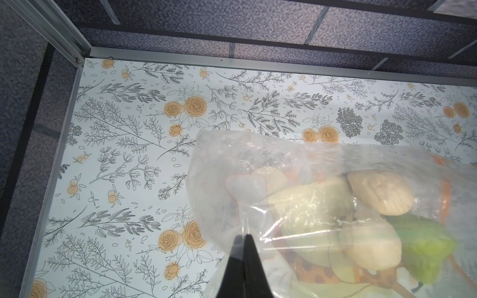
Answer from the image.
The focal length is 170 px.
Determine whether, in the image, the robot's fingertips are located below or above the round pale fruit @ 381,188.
Below.
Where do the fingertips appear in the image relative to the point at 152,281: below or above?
Above.
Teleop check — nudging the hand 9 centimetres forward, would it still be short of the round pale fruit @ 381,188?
Yep.
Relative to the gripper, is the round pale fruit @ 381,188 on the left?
Nope.
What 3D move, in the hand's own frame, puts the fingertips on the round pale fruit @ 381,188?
19.9 centimetres to the right, 6.8 centimetres down, 12.5 centimetres forward.
